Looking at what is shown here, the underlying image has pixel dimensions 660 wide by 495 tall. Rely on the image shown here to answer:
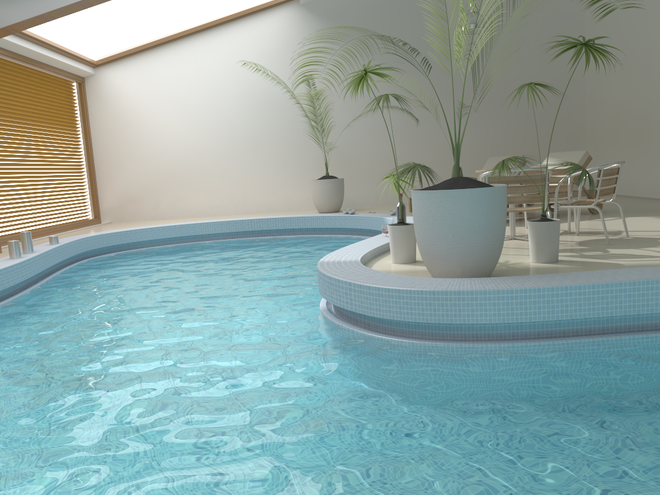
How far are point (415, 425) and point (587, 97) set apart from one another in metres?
11.4

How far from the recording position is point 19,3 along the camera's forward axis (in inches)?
284

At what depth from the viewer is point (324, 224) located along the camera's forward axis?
32.2 feet

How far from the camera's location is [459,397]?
2.75 m

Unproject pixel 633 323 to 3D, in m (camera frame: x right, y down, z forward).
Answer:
(1.83, 0.46, 3.56)

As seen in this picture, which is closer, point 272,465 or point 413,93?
point 272,465

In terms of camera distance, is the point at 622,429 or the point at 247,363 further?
the point at 247,363

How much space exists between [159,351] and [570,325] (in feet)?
8.38

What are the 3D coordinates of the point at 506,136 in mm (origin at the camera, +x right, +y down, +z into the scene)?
(3653, -2292, 12239)

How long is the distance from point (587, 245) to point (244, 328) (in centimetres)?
319

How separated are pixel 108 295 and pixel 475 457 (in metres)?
4.54

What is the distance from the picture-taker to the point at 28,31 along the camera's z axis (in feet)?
30.8

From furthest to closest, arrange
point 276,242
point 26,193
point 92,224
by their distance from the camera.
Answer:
1. point 92,224
2. point 26,193
3. point 276,242

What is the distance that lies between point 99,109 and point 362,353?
10655mm

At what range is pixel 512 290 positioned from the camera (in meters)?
3.42

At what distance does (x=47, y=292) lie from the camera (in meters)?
6.18

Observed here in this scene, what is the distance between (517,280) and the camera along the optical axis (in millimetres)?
3633

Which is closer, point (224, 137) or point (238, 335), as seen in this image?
point (238, 335)

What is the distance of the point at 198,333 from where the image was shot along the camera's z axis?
4171mm

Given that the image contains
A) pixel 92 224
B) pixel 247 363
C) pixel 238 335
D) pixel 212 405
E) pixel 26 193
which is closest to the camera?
pixel 212 405

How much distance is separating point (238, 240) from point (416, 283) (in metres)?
6.55

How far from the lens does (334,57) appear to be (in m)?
12.1

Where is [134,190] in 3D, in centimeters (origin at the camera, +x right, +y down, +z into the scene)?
(-410, -119, 1248)
